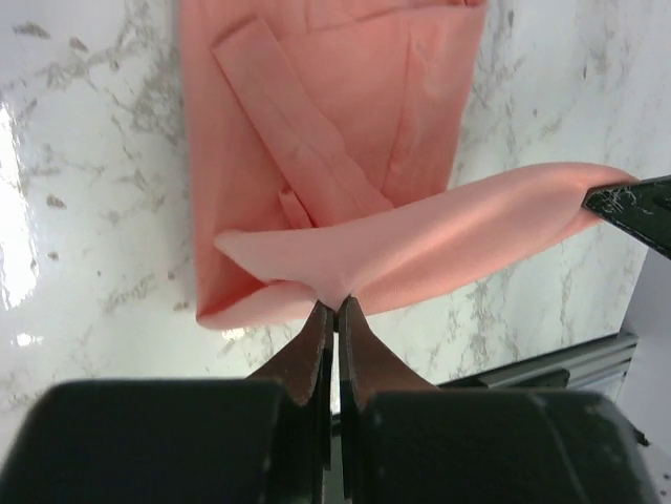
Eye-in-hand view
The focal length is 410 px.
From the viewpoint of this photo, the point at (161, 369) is 310 millimetres away.
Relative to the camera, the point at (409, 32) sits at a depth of 308 millimetres.
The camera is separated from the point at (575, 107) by 440 millimetres.
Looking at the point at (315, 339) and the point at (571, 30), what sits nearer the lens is the point at (315, 339).
